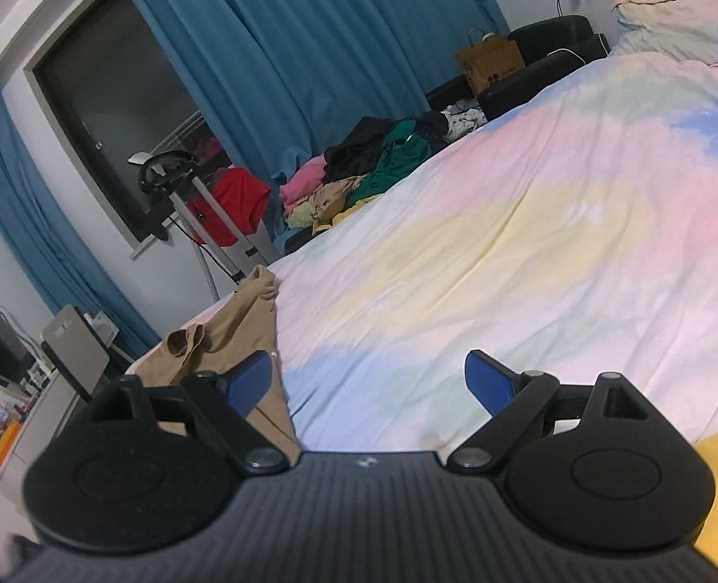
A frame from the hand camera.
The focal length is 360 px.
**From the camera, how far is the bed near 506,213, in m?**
Seen from the camera, the bed near 506,213 lies at a depth of 0.436 meters.

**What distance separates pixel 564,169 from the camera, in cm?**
Pixel 564,169 has a depth from the camera of 42.5 centimeters.

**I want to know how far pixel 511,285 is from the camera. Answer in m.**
From the viewpoint of this photo, pixel 511,285 is 0.346 meters away.

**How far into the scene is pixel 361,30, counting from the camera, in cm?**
The depth of pixel 361,30 is 136.2 centimeters.

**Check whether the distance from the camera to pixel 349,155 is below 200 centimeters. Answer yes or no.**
yes

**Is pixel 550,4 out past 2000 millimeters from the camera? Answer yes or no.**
no

